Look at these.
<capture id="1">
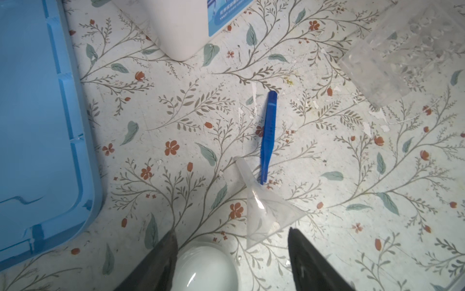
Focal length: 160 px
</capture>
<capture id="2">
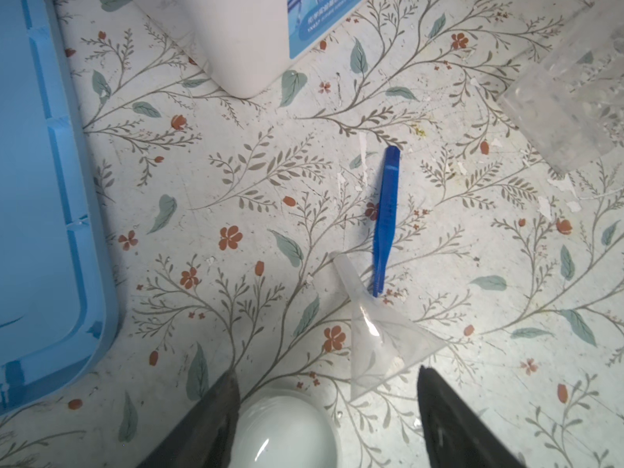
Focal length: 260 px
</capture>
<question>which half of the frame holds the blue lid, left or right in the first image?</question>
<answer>left</answer>
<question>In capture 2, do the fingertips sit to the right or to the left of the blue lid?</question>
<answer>right</answer>
